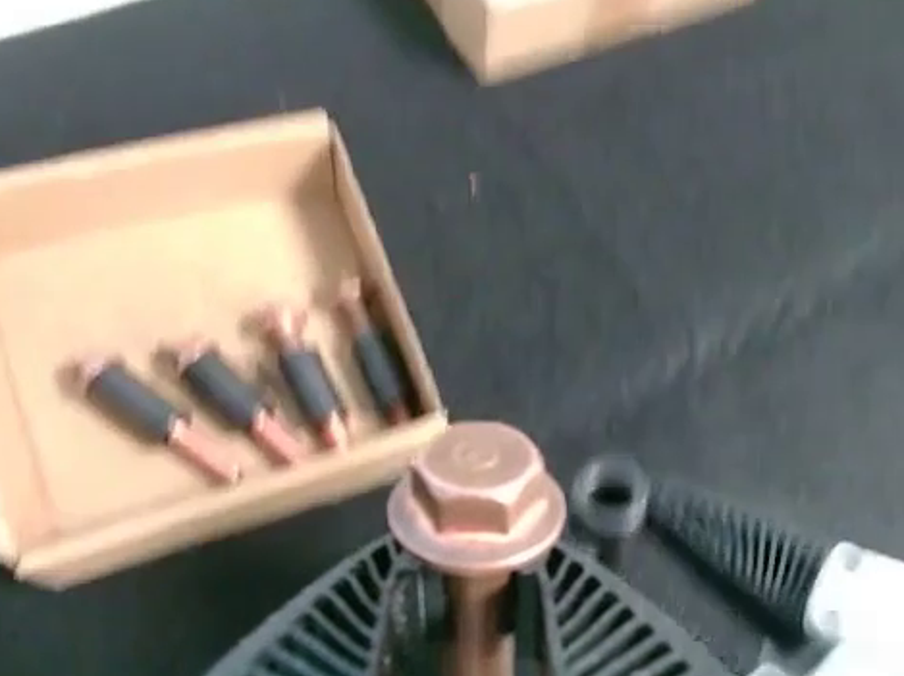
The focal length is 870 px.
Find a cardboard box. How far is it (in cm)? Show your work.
Pixel: (166, 216)
Edges: (144, 141), (228, 533)
Size in the image = √((228 − 144)² + (533 − 141)²) = 401 px
Physical size ≈ 15.9 cm
Distance = focal length × physical size ÷ size in the image = 870 × 15.9 ÷ 401 = 34.5 cm
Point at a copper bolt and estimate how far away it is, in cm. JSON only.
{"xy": [469, 628], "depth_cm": 12.4}
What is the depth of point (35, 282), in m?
0.352
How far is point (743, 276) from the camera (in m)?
0.420
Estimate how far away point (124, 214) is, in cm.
36.3
